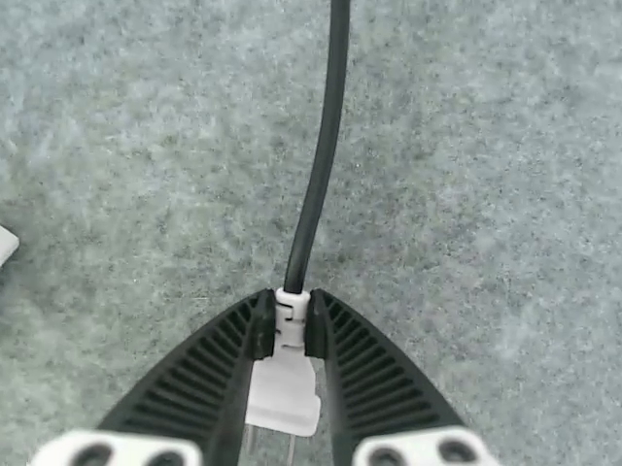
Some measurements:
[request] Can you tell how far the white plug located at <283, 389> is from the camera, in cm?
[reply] 12.8 cm.
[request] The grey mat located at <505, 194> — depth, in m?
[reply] 0.189 m.
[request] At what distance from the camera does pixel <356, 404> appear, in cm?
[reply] 8.9 cm.
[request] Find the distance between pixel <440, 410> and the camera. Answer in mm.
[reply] 86 mm.
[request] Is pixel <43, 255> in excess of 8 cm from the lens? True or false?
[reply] True.
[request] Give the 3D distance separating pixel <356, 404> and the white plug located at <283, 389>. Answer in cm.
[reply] 4.4 cm.
